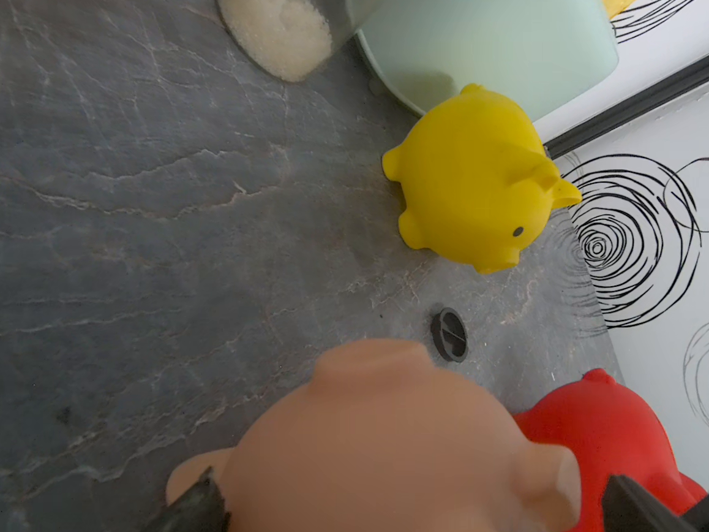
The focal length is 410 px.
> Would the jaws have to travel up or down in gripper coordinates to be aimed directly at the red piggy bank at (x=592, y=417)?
Down.
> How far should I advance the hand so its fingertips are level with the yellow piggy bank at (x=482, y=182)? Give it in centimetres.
Approx. 18.3 cm.
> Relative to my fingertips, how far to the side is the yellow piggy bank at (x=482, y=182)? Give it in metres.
Right: 0.044 m.
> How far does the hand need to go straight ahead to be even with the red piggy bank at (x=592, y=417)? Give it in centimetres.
Approx. 14.9 cm.
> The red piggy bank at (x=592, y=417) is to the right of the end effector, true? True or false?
True.
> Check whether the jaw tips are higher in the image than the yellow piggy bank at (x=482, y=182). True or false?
False.
